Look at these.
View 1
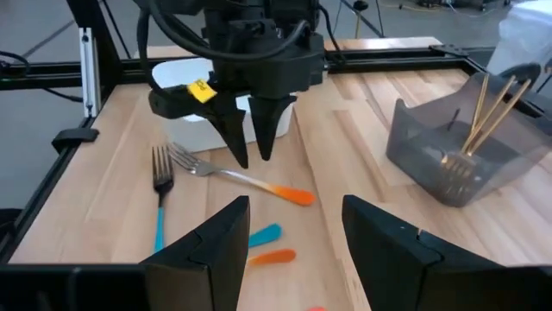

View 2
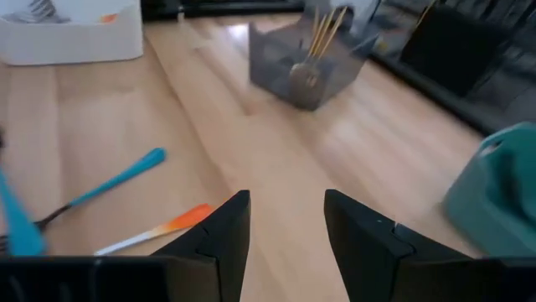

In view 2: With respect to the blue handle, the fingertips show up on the right side of the frame.
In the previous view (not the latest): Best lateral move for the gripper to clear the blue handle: right.
